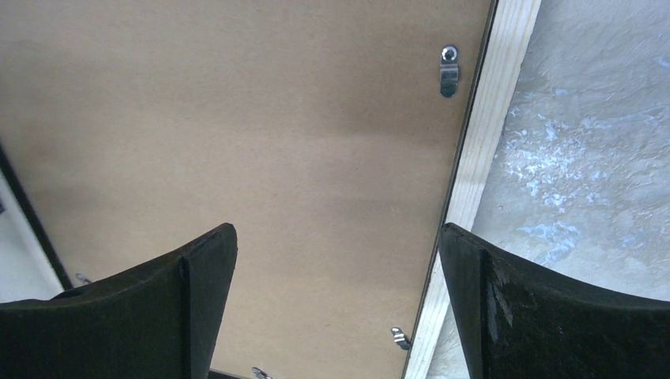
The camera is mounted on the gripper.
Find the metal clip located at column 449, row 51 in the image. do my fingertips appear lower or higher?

lower

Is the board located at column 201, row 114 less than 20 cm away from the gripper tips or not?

yep

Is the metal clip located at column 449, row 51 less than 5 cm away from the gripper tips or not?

nope

